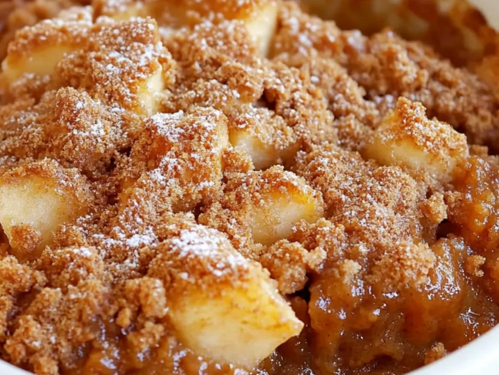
Question: Estimate the distance that separates the spot at pixel [331, 161] and the diced apple chunk seen at [222, 298].
A. 0.109 metres
B. 0.068 metres
C. 0.043 metres
D. 0.027 metres
Answer: B

Question: How far back is the spot at pixel [195, 86] relative to the diced apple chunk seen at [222, 298], as seen by the camera?
A. 0.104 metres
B. 0.066 metres
Answer: B

Question: From this vantage point, how far off is the spot at pixel [54, 226]?
A. 0.255 metres
B. 0.565 metres
C. 0.379 metres
Answer: C

